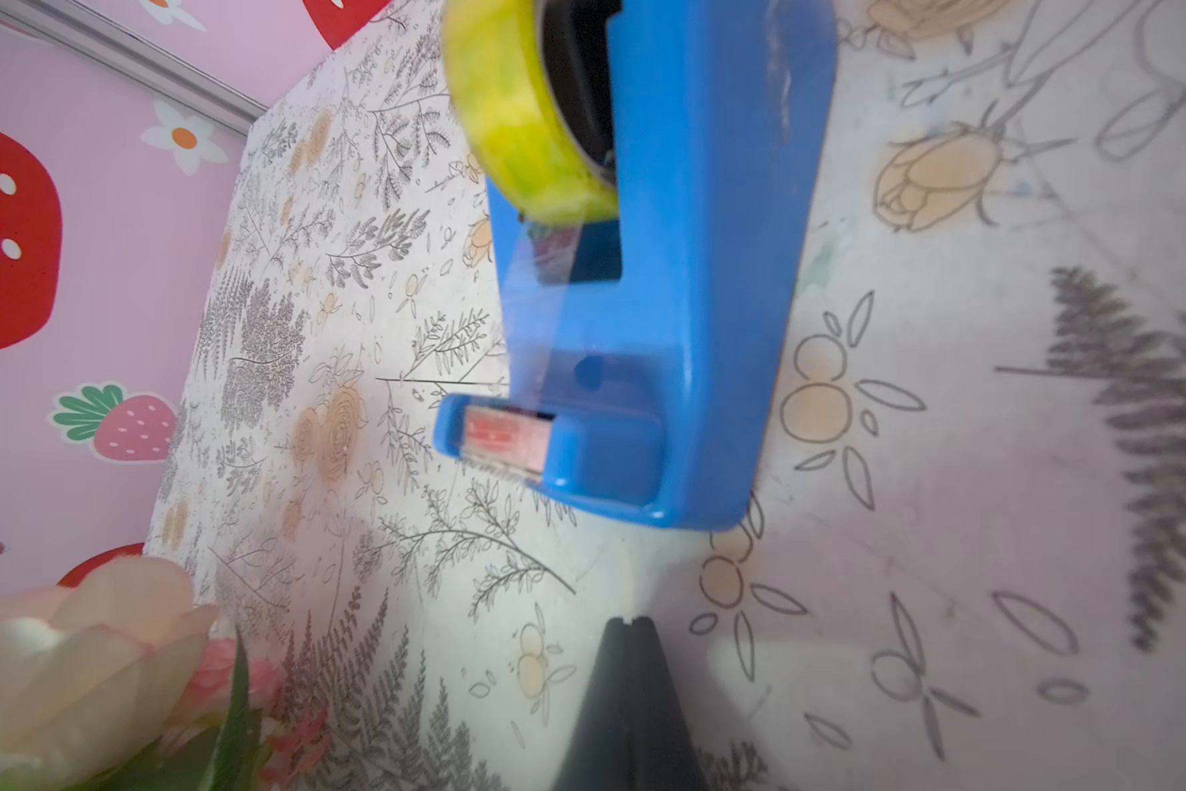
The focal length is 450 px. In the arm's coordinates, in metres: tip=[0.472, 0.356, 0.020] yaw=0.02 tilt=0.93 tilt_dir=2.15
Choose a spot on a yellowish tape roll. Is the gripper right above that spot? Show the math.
Yellowish tape roll: at (511, 105)
Where the gripper would land: (648, 644)
Error right in the image: about 0.017 m (as if seen from straight overhead; perspective puts the point's pixel left of the landing spot)
Error up in the image: about 0.078 m
Image right, in the arm's axes = (cos(yaw), sin(yaw)) = (cos(0.02), sin(0.02)) = (1.000, 0.020)
Image up, in the arm's axes = (-sin(yaw), cos(yaw)) = (-0.020, 1.000)
Move = error right * image right + error up * image up = 0.017 * (1.000, 0.020) + 0.078 * (-0.020, 1.000) = (0.015, 0.078) m
Target = tip + move = (0.472, 0.356) + (0.015, 0.078) = (0.487, 0.434) m
Distance to move = sqrt(0.015^2 + 0.078^2) = 0.079 m
Lined up (within 0.02 m)? 0.079 >= 0.02, so no
